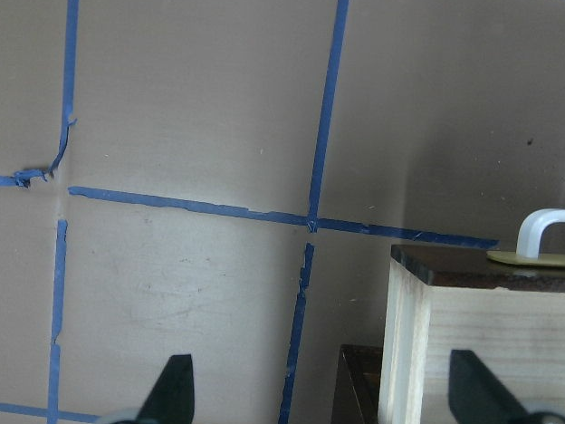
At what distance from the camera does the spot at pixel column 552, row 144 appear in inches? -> about 15.5 inches
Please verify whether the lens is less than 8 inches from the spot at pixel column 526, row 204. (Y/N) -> N
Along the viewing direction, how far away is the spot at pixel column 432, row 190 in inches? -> about 15.8 inches
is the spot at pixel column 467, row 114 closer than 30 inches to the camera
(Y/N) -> Y
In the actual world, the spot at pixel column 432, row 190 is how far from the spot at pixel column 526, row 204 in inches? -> about 3.7 inches
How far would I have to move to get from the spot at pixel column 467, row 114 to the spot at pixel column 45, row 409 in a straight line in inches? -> about 20.3 inches
